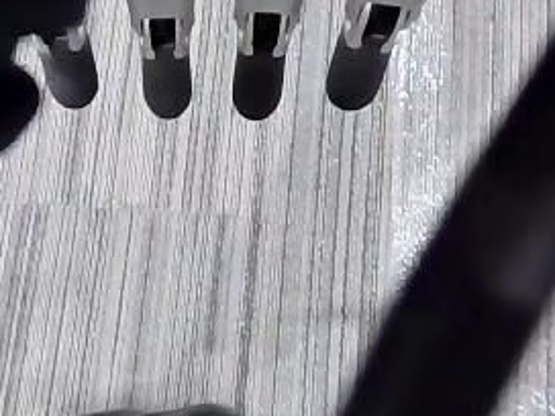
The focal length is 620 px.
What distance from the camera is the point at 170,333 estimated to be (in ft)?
1.959

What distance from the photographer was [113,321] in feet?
1.974

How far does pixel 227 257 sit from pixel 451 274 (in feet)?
1.503

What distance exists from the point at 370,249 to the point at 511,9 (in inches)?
10.96

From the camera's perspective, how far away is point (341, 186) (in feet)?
2.050

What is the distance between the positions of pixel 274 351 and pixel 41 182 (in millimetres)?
303

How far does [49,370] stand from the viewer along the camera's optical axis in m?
0.594

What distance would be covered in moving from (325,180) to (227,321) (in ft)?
0.553

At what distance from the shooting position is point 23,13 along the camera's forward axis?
0.188 feet

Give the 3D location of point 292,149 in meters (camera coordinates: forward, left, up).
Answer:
(0.633, -0.013, 0.059)

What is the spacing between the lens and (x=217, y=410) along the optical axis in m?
0.577

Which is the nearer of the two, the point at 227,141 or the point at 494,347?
the point at 494,347

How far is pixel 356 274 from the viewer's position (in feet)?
1.998

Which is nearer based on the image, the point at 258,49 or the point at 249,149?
the point at 258,49

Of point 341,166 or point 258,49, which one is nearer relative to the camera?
point 258,49

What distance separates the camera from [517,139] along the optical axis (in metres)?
0.180

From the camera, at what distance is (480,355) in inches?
6.47

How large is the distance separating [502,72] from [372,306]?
0.262 m

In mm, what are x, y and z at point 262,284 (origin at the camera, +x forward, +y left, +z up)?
(606, 16, -74)

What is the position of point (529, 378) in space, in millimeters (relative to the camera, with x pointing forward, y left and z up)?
(585, -211, -146)

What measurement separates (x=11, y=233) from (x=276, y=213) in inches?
11.23
